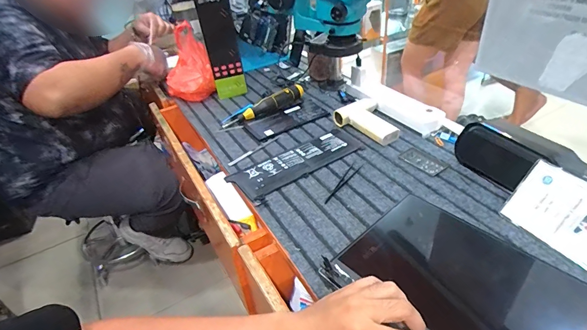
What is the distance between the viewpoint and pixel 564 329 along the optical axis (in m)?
0.75

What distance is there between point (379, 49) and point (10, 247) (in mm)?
2308

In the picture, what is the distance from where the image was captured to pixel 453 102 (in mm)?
1843

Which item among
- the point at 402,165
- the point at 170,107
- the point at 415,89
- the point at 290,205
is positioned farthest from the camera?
the point at 415,89

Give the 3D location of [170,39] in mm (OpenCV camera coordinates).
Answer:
(-448, -455, 1268)

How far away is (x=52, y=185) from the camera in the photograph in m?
1.06

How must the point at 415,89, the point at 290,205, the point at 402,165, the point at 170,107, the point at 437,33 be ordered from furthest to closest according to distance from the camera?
1. the point at 415,89
2. the point at 437,33
3. the point at 170,107
4. the point at 402,165
5. the point at 290,205

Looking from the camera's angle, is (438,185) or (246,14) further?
(246,14)

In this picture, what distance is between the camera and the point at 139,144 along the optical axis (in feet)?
4.00

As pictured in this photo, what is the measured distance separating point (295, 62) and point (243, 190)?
0.63 m

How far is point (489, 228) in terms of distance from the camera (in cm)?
50.9

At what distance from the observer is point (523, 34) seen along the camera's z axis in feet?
1.82

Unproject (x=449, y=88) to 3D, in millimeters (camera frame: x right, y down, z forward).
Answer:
(810, -400, 1818)

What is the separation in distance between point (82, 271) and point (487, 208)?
1.62m

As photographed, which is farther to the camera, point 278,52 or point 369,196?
point 278,52

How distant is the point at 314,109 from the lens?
2.793 ft

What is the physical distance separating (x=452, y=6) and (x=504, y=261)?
125.8cm

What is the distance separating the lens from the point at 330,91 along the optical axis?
0.94 meters

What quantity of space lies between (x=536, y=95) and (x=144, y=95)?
204.9cm

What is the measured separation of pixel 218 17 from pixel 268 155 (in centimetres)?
39.3

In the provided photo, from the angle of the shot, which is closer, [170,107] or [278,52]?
[170,107]

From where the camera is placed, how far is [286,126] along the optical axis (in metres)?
0.80

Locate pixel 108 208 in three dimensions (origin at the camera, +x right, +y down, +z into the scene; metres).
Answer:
(-0.574, 0.134, 1.087)
